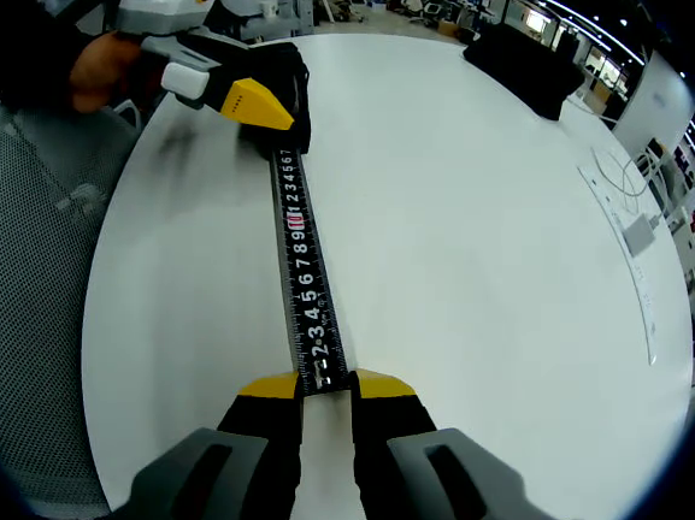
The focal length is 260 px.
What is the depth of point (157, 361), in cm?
12.8
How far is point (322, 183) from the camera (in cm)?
18.4
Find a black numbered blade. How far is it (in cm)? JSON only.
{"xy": [313, 329], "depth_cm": 12.3}
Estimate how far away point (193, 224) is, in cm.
17.4
